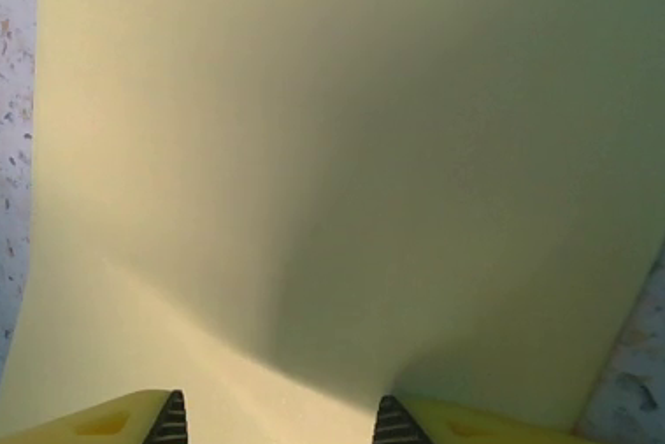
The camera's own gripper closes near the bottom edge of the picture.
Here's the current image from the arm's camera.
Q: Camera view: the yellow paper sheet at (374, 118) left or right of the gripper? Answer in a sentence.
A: Aligning the TCP with the yellow paper sheet at (374, 118) requires a shift to the right.
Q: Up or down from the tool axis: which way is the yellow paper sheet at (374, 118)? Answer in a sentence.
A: To aim directly at the yellow paper sheet at (374, 118), the end effector must shift, in its own frame, up.
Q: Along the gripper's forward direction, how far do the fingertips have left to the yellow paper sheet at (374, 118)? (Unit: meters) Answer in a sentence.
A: The axial distance from the jaws to the yellow paper sheet at (374, 118) is 0.008 m.
